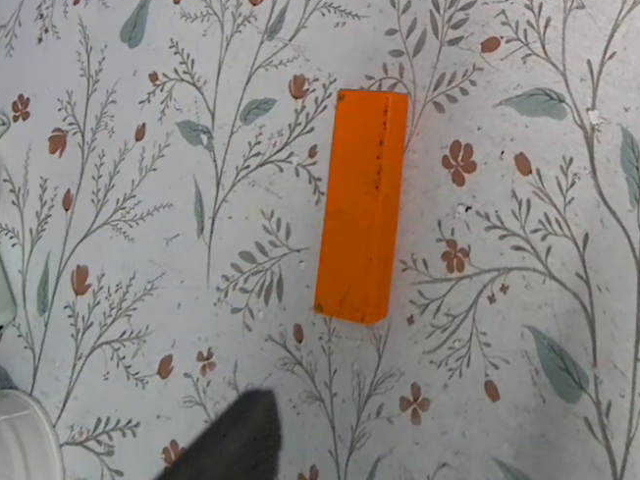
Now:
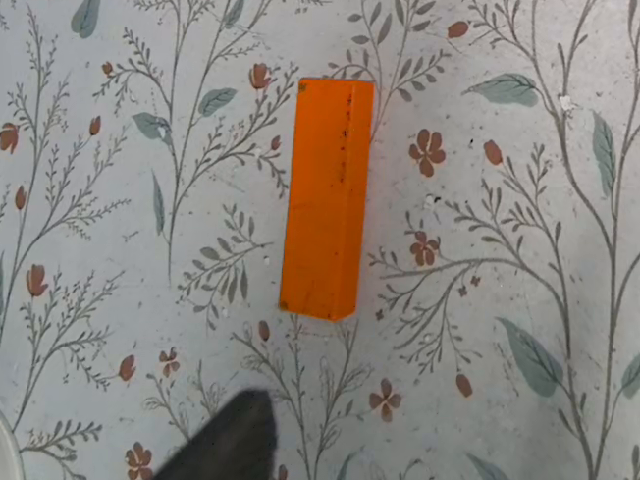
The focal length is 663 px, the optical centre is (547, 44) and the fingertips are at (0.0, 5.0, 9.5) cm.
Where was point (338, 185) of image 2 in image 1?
[373, 193]
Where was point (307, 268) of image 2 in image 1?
[342, 273]
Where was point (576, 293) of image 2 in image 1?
[602, 302]
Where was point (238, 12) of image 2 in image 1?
[279, 25]
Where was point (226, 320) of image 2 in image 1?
[261, 322]
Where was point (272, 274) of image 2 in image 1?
[307, 278]
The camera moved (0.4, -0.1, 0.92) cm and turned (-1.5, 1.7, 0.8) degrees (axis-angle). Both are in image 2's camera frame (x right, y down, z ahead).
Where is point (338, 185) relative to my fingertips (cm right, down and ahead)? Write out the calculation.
Match in image 1: (373, 193)
Lens distortion: small
Corrected for the turn = (373, 193) rotated by (1.5, -1.7, -0.8) degrees = (355, 179)
Shift in x = 355 - 338 = 17 px
Pixels from centre = 355 - 547 = -192 px
Depth = (focal length · move right - pixels from centre · move ahead) / shift = (663 · 0.4 - (-192) · 0.92) / 17 = (265.2 - (-176.64)) / 17 = 441.84 / 17 = 26.0 cm
Right of the camera ≈ -8.2 cm
Down from the camera ≈ 5.2 cm
From the fingertips = (right, down, depth) - fingertips = (-8.2, 5.2, 26.0) - (0.0, 5.0, 9.5) = (-8.2, 0.2, 16.5) cm
Between the fingers? no
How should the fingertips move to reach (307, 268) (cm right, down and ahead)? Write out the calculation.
Match in image 1: (342, 273)
Lens distortion: small
Corrected for the turn = (342, 273) rotated by (1.5, -1.7, -0.8) degrees = (325, 259)
Shift in x = 325 - 307 = 18 px
Pixels from centre = 325 - 547 = -222 px
Depth = (focal length · move right - pixels from centre · move ahead) / shift = (663 · 0.4 - (-222) · 0.92) / 18 = (265.2 - (-204.24)) / 18 = 469.44 / 18 = 26.1 cm
Right of the camera ≈ -9.5 cm
Down from the camera ≈ 8.3 cm
From the fingertips = (right, down, depth) - fingertips = (-9.5, 8.3, 26.1) - (0.0, 5.0, 9.5) = (-9.5, 3.3, 16.6) cm
Between the fingers? no
